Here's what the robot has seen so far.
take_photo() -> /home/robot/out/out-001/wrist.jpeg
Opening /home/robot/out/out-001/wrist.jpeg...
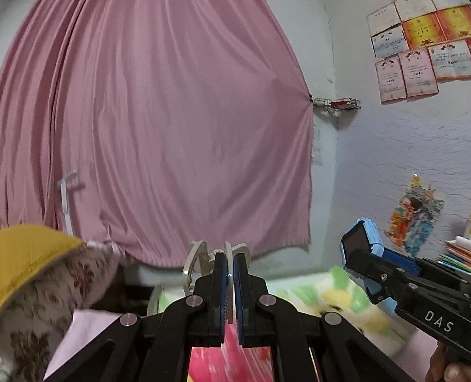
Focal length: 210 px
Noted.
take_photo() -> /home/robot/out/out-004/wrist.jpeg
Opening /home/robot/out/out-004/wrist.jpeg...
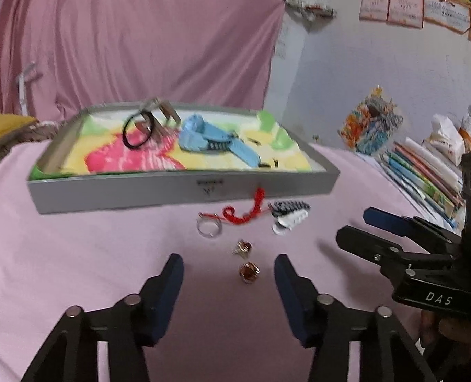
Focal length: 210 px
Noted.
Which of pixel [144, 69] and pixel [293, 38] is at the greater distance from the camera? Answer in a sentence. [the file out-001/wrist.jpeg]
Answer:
Pixel [293, 38] is farther.
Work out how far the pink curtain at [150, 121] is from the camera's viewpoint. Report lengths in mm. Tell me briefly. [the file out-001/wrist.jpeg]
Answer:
1066 mm from the camera.
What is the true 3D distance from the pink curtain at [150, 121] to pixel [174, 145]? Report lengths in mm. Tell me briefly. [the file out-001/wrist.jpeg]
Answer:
About 198 mm, straight-line.
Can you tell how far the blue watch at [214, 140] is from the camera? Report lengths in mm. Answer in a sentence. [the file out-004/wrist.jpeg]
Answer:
I'd estimate 259 mm.
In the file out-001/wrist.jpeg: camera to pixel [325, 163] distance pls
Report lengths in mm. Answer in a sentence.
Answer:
Its depth is about 1339 mm.
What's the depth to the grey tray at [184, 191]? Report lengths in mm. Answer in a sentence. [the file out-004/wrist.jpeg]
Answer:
Its depth is about 177 mm.
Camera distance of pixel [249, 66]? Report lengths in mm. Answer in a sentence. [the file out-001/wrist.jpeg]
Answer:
It's roughly 1085 mm from the lens.
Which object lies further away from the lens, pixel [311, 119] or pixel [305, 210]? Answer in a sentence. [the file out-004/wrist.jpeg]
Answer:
I think pixel [311, 119].
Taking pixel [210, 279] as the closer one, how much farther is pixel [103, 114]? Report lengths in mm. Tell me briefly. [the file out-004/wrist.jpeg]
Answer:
169 mm, approximately.
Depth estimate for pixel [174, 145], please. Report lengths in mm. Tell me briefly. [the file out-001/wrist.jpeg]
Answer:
1120 mm or so.
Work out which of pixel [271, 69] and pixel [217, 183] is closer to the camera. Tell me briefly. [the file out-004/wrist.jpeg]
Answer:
pixel [217, 183]
